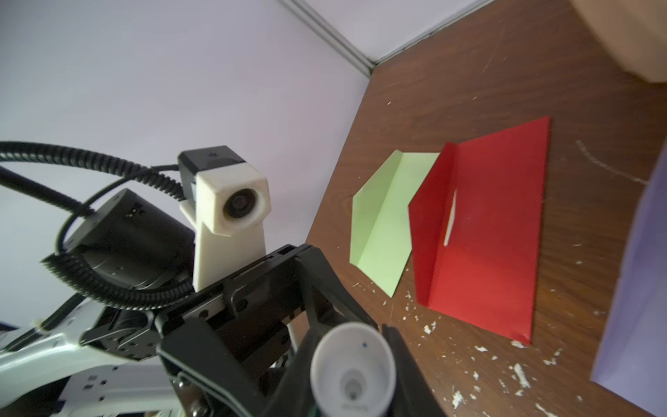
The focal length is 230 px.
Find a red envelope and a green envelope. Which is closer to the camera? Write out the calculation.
Red envelope: pixel (487, 235), depth ≈ 29.0 cm
Green envelope: pixel (386, 223), depth ≈ 45.9 cm
Comparison: 29.0 < 45.9
Closer: red envelope
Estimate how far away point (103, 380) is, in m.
0.31
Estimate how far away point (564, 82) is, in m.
0.26
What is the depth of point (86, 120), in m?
0.48
